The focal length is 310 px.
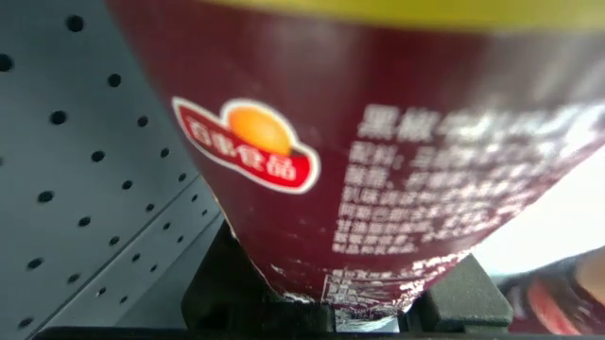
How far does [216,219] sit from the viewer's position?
0.792 feet

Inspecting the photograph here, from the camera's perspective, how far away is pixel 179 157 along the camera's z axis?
173 millimetres

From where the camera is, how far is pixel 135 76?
0.422 ft
